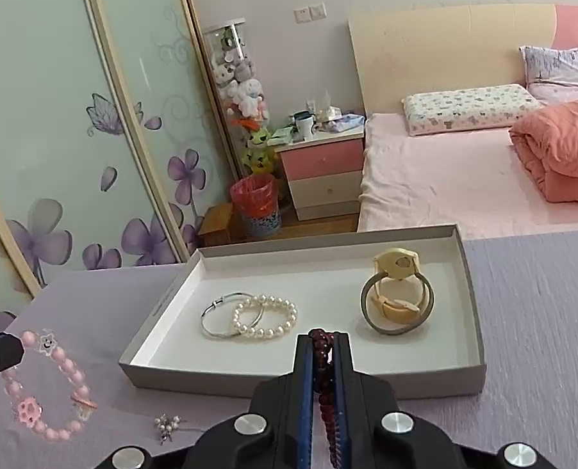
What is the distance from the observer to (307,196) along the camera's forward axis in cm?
215.1

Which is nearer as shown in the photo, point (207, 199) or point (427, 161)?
point (427, 161)

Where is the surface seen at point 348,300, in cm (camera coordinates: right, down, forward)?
(6.0, 6.8, 39.9)

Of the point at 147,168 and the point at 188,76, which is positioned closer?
the point at 147,168

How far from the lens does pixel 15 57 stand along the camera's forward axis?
39.48 inches

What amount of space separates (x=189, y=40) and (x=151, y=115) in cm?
66.8

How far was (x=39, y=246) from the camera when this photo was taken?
3.627 feet

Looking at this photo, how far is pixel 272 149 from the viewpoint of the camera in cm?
215.9

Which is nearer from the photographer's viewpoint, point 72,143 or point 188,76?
point 72,143

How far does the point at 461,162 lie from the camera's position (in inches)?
53.54

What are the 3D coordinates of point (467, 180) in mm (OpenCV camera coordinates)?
(602, -189, 1237)

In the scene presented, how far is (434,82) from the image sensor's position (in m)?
1.93

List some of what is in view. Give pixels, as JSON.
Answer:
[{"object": "dark red bead necklace", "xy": [327, 408]}]

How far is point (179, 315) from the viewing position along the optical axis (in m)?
0.45

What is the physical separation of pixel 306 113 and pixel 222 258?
5.910 feet

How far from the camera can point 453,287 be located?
0.37 metres

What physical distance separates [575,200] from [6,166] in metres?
1.75

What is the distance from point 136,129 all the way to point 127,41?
0.43 metres
